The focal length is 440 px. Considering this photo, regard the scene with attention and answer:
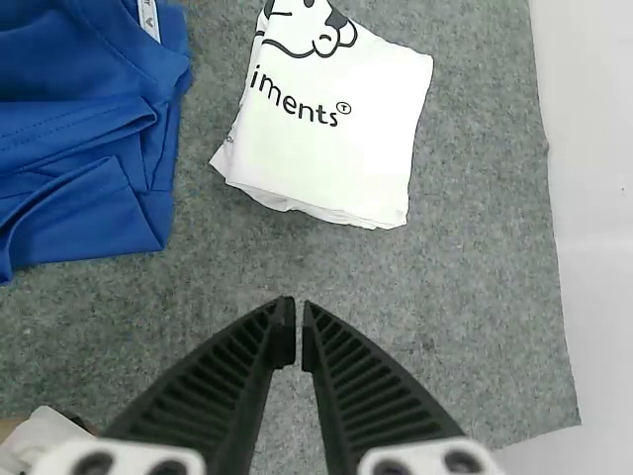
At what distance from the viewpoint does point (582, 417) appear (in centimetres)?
46.6

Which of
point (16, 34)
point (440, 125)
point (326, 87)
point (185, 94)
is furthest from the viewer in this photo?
point (440, 125)

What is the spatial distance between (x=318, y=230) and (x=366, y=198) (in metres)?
0.04

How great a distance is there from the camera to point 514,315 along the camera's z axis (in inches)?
17.39

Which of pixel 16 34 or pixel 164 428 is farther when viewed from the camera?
pixel 16 34

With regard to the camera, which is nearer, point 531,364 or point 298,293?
point 298,293

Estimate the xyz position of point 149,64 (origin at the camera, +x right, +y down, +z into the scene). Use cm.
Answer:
(-10.9, -10.7, 27.6)

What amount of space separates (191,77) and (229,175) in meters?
0.07

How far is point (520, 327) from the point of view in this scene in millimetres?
444

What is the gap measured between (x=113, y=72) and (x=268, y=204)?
120 millimetres

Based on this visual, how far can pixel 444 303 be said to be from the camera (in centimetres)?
39.5

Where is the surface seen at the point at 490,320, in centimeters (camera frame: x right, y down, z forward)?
(15.5, 7.7, 42.2)

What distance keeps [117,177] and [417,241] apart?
9.49 inches

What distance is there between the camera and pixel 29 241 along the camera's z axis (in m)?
0.24

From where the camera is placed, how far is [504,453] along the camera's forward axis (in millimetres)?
487

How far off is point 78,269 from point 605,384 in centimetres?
47.8

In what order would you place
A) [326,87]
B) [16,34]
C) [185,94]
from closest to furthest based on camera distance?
1. [16,34]
2. [185,94]
3. [326,87]

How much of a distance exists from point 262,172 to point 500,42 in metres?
0.34

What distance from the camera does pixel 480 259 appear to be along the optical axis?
1.394 feet

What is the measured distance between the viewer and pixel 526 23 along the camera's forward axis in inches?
20.06

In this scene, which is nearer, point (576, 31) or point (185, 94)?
point (185, 94)

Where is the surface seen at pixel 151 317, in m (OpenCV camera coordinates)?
(-0.104, 0.047, 0.268)

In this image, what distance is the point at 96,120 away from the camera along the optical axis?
0.25 meters
